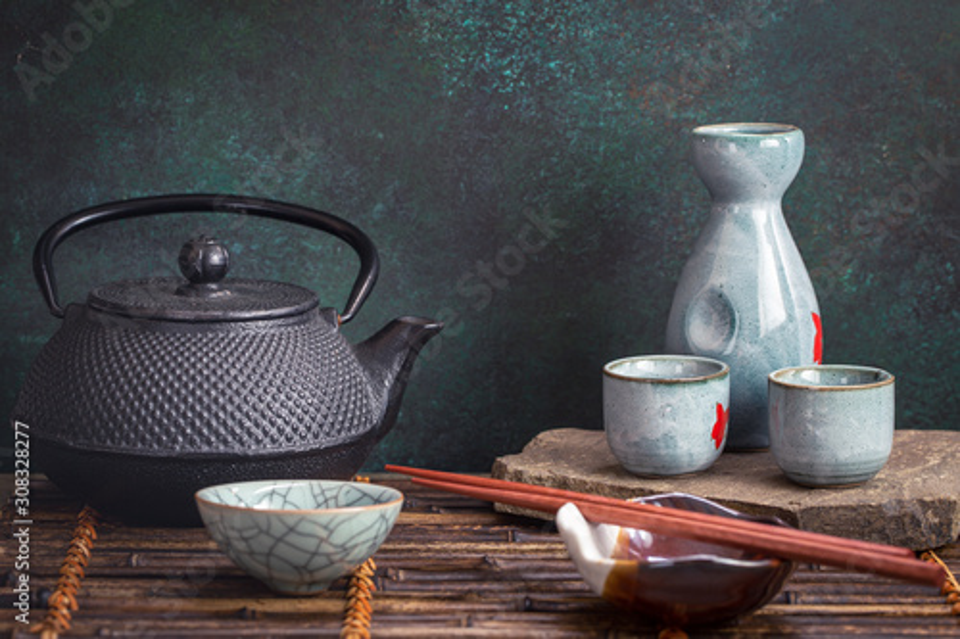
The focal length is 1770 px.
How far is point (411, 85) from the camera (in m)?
0.850
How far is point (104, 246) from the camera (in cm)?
85.2
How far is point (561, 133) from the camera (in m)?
0.857
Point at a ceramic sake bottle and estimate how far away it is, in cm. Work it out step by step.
Pixel: (747, 271)
Edge pixels: (744, 125), (747, 448)
Apparent size = sqrt((747 - 744)**2 + (448 - 125)**2) = 323 px
True size ~ 14.3 cm
Distance = focal length * true size / apparent size = 1770 * 14.3 / 323 = 78.4 cm
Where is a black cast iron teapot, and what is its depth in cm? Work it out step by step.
Pixel: (206, 373)
Edge pixels: (18, 400), (440, 327)
Apparent size = sqrt((440 - 18)**2 + (400 - 327)**2) = 428 px
True size ~ 17.4 cm
Distance = focal length * true size / apparent size = 1770 * 17.4 / 428 = 72.0 cm
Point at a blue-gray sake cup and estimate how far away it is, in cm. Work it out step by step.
Pixel: (830, 423)
Edge pixels: (770, 430), (893, 417)
Apparent size = sqrt((893 - 770)**2 + (430 - 417)**2) = 124 px
True size ~ 5.0 cm
Distance = focal length * true size / apparent size = 1770 * 5.0 / 124 = 71.4 cm
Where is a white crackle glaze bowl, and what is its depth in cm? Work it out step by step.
Pixel: (298, 528)
Edge pixels: (208, 528), (392, 526)
Apparent size = sqrt((392 - 208)**2 + (528 - 526)**2) = 184 px
True size ~ 6.8 cm
Distance = focal length * true size / apparent size = 1770 * 6.8 / 184 = 65.4 cm
